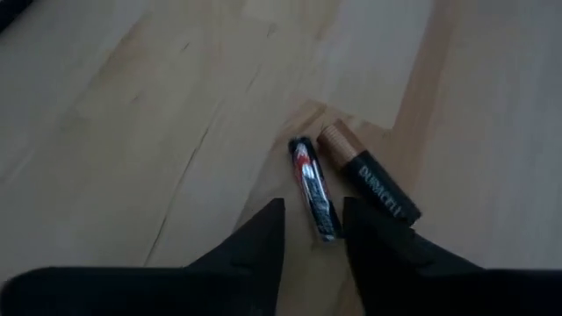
Looking at the thicker copper-topped black battery at (369,183), you'd find the gripper off to the left in this shot.
camera-frame move from the slim black-and-silver battery at (313,188) to the thicker copper-topped black battery at (369,183): 0.8 inches to the right, 0.1 inches up and 0.1 inches back
